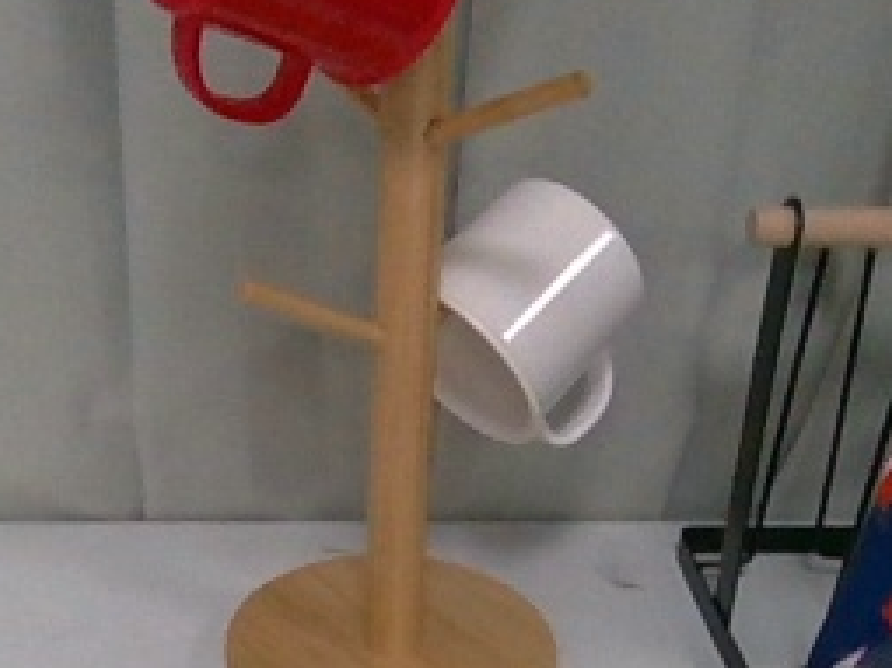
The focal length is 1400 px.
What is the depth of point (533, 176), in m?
0.522
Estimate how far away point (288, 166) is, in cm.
51.1
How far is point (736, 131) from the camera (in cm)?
52.1
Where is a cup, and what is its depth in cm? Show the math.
Location: (536, 281)
Opposite edges: (493, 438), (567, 190)
Size in pixels = √((567 − 493)² + (438 − 190)²) = 259 px
True size ≈ 9.1 cm
Depth = focal length × true size ÷ size in pixels = 1400 × 9.1 ÷ 259 = 49.2 cm
